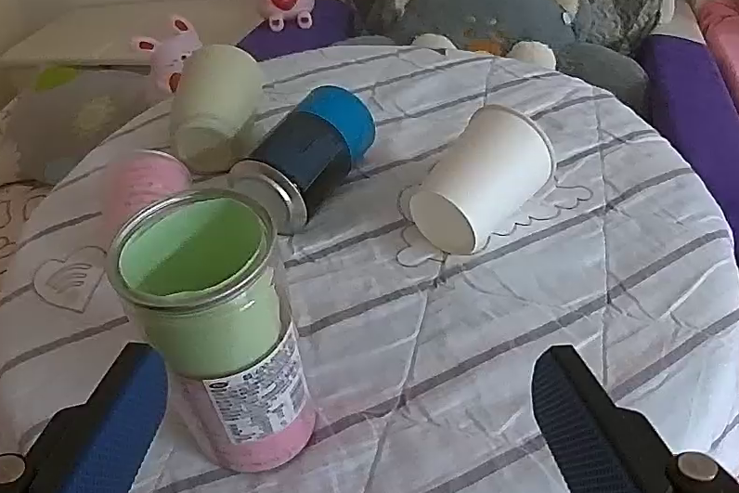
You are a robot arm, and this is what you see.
Prompt: Edge to edge, how wide is the pale green cup at <195, 262>?
Response: 5.9 centimetres

Prompt: Measure the white paper cup at <499, 161> for me, longest side.
Response: 10.5 centimetres

Prompt: Estimate the true distance between the small pink cup at <143, 177> and the pale green cup at <195, 262>.
Response: 16.7 centimetres

Prompt: Does the white paper cup at <499, 161> measure less than 10 centimetres from side to side?
Response: yes

Prompt: Distance of the white paper cup at <499, 161> from the lens?
Response: 35.6 centimetres

